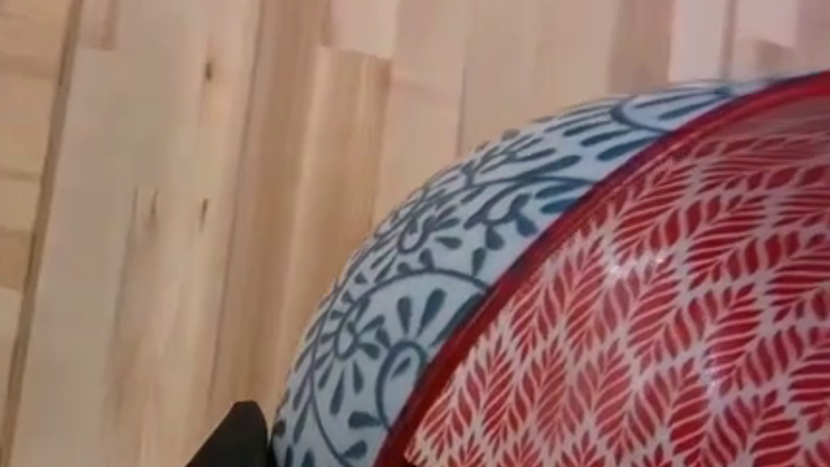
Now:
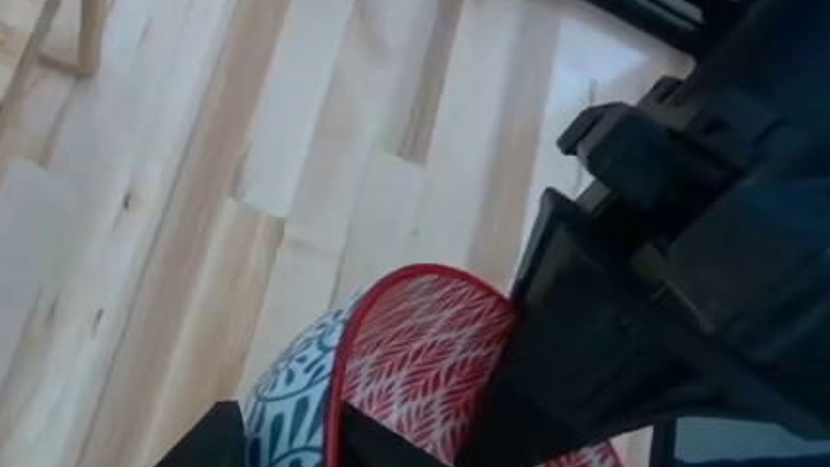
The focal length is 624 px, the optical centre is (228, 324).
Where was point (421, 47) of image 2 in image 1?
out of view
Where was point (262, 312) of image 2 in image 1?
[380, 172]
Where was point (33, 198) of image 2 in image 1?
[107, 89]
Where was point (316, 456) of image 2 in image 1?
on the gripper
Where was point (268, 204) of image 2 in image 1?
[367, 46]
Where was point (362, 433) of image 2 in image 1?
on the gripper
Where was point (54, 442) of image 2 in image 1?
[185, 352]
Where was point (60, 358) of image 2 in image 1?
[172, 262]
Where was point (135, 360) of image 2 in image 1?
[252, 250]
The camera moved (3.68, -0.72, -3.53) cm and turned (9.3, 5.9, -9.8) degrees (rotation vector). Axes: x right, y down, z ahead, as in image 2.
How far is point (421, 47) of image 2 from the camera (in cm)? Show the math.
In image 1: out of view, so can't triangulate
Estimated depth ≈ 48.3 cm
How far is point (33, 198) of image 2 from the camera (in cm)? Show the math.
In image 1: (107, 89)
Lens distortion: small
Corrected for the turn = (107, 89) rotated by (-9.3, -5.9, 9.8) degrees = (79, 173)
Parallax in x = 79 − 33 = 46 px
Pixels from centre = 79 − 228 = -149 px
Depth = (focal length × move right − pixels from centre × move ahead) ÷ parallax = (624 × 3.68 − (-149) × (-3.53)) ÷ 46 = (2296.32 − 525.97) ÷ 46 = 1770.35 ÷ 46 = 38.5 cm
